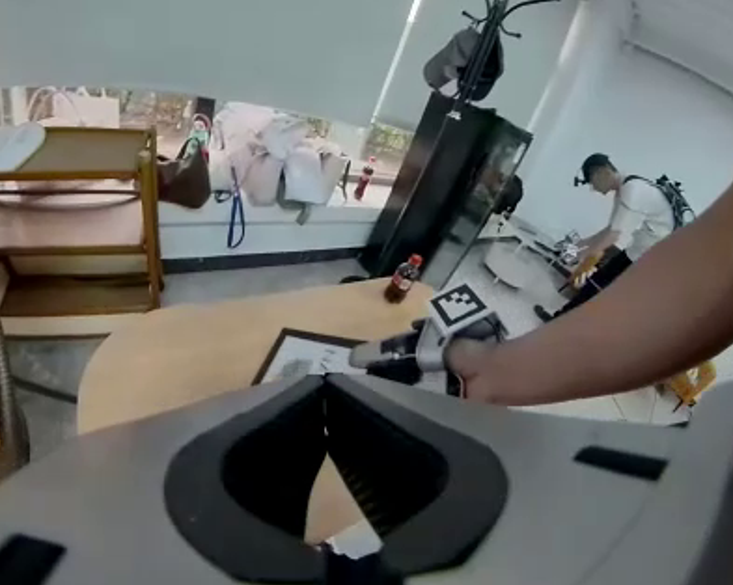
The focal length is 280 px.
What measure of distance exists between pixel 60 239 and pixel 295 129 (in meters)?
0.912

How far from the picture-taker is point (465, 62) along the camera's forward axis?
0.787 meters

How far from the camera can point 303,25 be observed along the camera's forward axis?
2.505ft

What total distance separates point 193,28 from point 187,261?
3.071ft

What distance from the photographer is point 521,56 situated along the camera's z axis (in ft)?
4.895

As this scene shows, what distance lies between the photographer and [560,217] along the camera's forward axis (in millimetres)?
2613

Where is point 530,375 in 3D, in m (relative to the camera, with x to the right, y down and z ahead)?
(0.157, 0.083, 0.262)

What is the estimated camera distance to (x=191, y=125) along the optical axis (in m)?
0.810

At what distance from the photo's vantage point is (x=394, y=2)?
856 millimetres

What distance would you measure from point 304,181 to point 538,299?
224.7cm

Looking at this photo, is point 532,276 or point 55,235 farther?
point 532,276

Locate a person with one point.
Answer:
(631, 217)

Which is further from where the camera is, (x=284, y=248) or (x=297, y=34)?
(x=284, y=248)

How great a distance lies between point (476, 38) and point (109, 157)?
1209mm

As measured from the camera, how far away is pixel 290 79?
35.80 inches

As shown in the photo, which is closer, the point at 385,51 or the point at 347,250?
the point at 385,51

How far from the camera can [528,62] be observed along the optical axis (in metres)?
1.573

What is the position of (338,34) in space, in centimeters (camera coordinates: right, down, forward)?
(-7.8, -106.2, 86.0)
